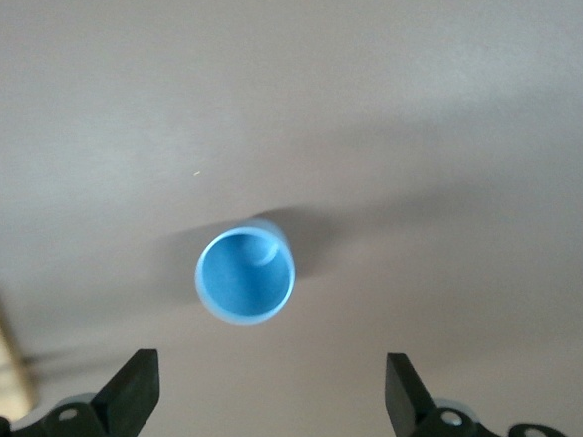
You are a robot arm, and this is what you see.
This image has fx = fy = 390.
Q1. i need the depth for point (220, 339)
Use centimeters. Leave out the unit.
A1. 43.1

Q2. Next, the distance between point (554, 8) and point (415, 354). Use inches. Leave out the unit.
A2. 15.2

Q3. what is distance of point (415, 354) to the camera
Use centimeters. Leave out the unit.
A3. 43.9

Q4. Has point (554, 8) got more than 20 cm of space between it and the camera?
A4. Yes.

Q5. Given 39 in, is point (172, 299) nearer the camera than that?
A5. Yes.

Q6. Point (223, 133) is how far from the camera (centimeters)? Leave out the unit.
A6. 38.9

